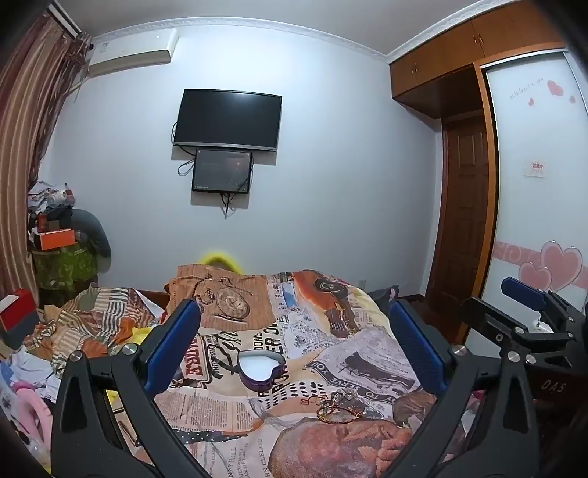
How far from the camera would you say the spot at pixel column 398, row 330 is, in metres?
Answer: Approx. 0.097 metres
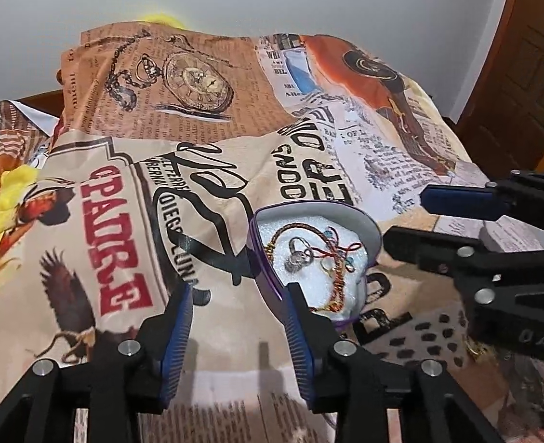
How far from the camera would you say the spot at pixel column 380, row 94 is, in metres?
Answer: Approx. 0.564 metres
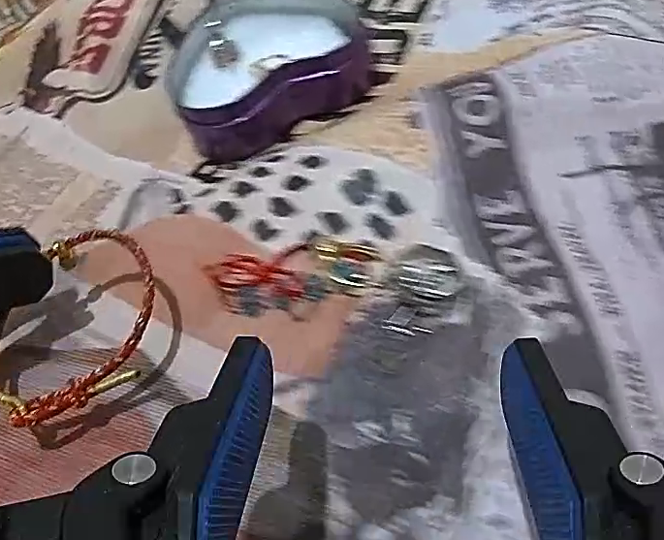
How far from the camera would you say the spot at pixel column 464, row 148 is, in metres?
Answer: Approx. 0.209 metres
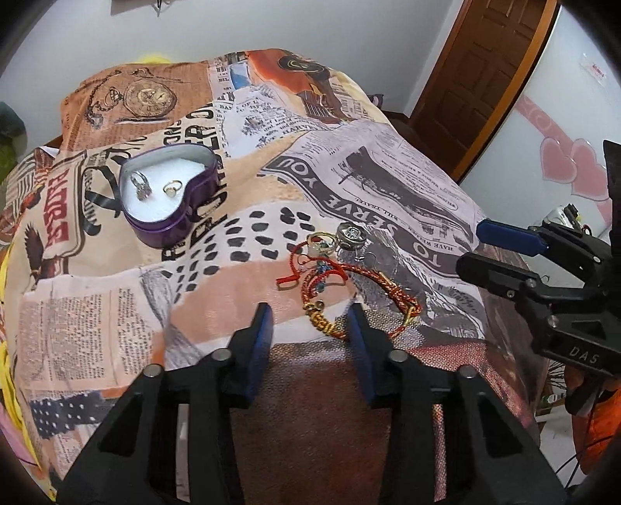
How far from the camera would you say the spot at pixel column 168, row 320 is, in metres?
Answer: Approx. 0.125 metres
